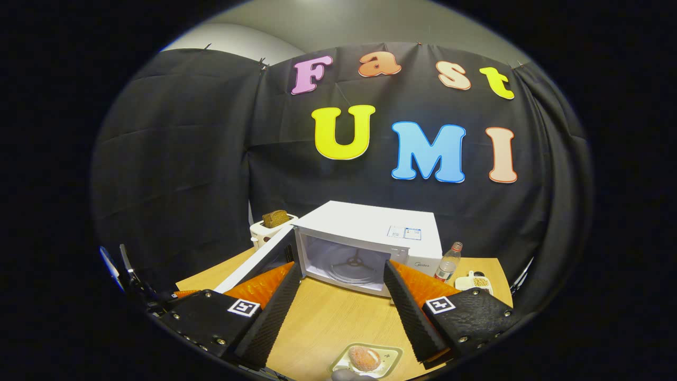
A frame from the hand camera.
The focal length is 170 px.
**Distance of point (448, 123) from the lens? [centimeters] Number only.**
59.0

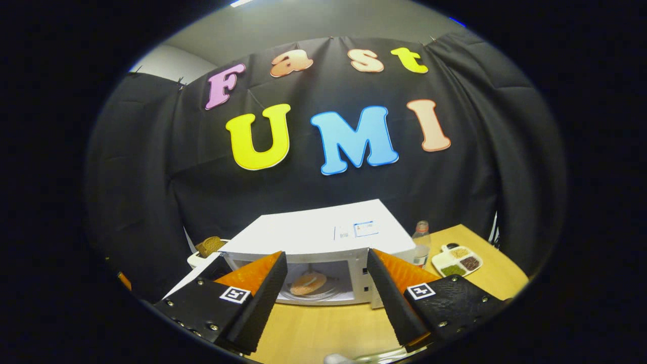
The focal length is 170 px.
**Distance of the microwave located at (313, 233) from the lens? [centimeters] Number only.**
34.4

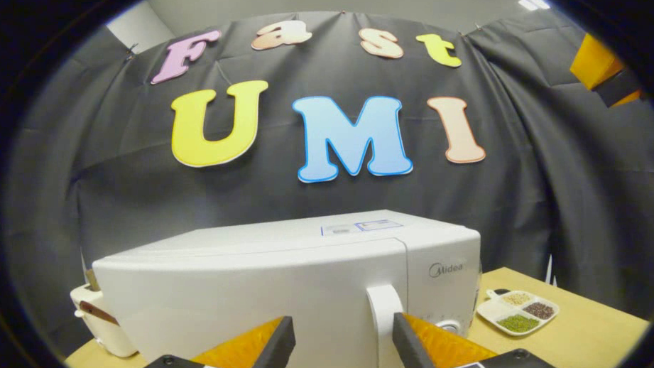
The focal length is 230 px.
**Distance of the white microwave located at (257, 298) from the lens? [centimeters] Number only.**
15.6

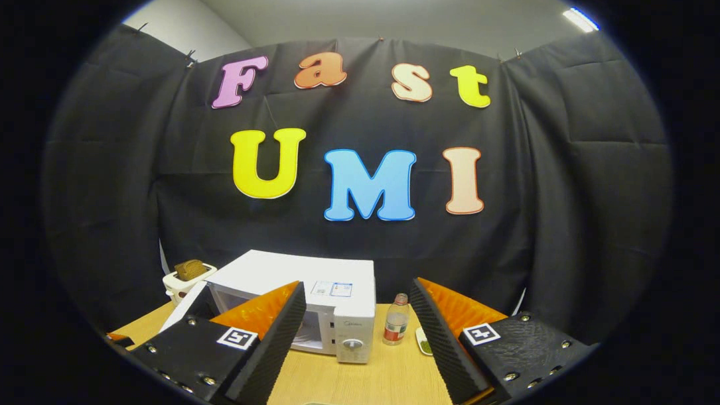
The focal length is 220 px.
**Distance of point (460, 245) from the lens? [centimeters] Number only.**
78.2

